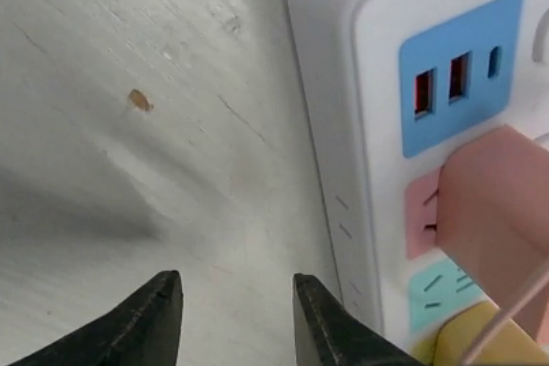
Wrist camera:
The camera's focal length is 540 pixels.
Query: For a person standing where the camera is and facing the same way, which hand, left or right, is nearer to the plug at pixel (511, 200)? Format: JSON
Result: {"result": "right"}
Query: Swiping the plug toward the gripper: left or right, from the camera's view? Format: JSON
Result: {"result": "left"}
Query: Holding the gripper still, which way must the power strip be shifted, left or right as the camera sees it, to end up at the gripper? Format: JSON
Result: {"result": "left"}
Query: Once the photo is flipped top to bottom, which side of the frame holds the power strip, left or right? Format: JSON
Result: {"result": "right"}
